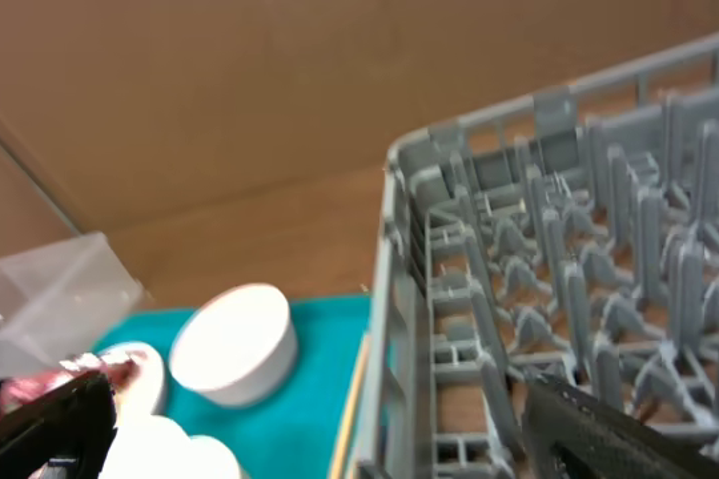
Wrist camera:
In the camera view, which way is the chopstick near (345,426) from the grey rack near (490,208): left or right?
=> left
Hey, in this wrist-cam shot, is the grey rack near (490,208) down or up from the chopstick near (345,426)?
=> up
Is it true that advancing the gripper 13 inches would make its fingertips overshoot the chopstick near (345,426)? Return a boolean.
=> true
